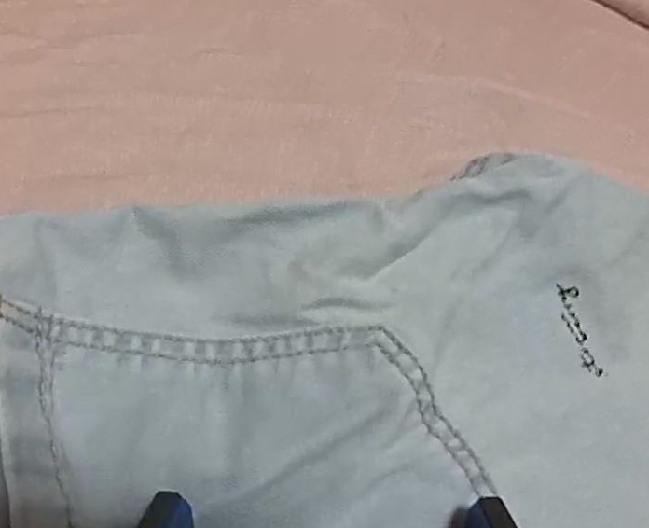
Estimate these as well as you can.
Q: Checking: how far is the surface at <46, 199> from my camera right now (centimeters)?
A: 14.0
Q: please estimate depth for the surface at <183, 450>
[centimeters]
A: 11.4
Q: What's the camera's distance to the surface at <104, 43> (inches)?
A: 7.7
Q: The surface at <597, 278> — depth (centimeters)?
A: 17.3
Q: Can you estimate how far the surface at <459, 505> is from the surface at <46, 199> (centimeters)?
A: 13.0
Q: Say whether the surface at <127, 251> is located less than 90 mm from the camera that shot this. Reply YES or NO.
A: NO.
